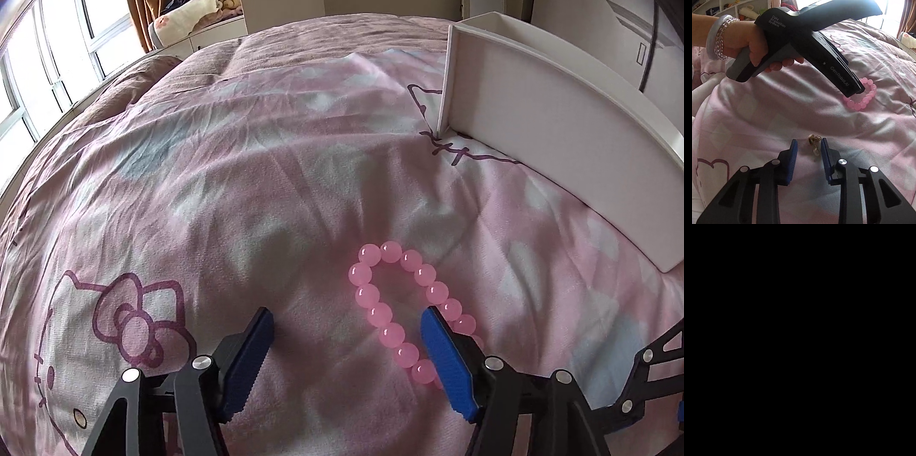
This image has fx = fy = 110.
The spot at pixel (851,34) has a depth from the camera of 30 cm.
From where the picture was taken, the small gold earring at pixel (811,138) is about 12 cm away.
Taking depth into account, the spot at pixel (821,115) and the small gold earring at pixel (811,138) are 4 cm apart.
